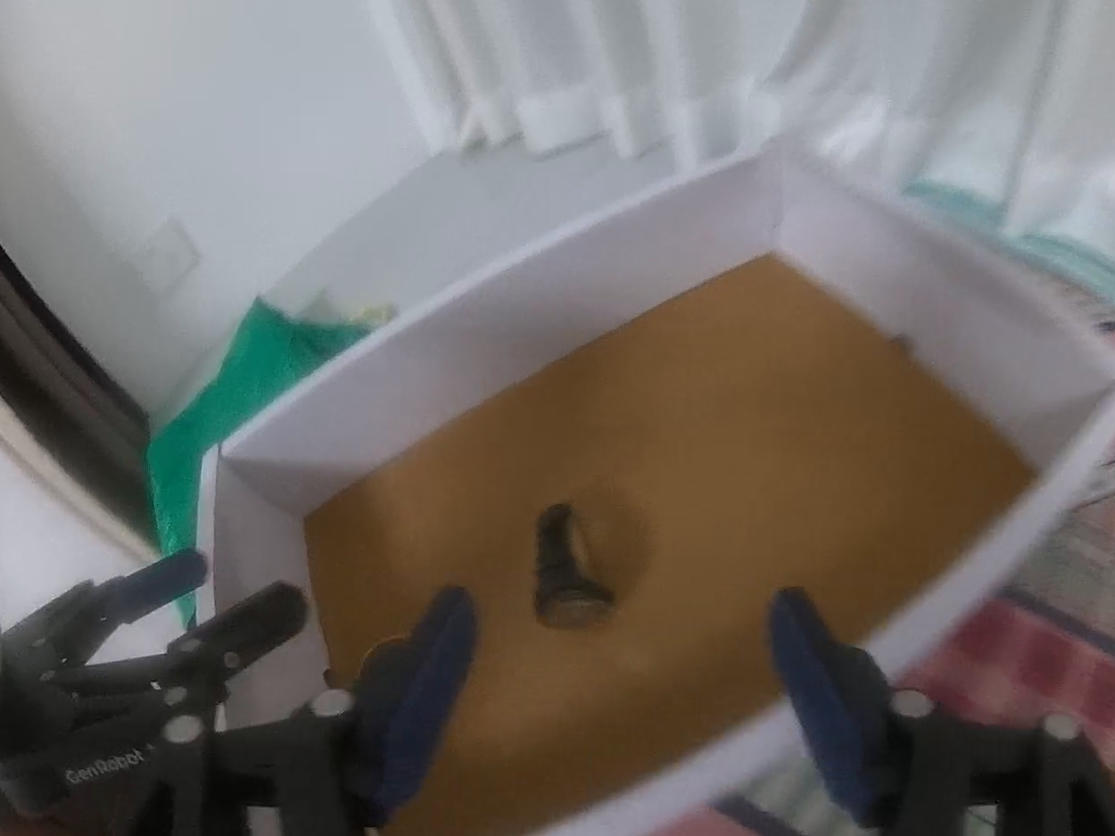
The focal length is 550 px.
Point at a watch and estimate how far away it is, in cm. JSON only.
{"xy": [567, 575], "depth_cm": 26.6}
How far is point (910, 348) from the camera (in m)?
0.331
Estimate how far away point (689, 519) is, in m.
0.306
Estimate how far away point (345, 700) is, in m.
0.076
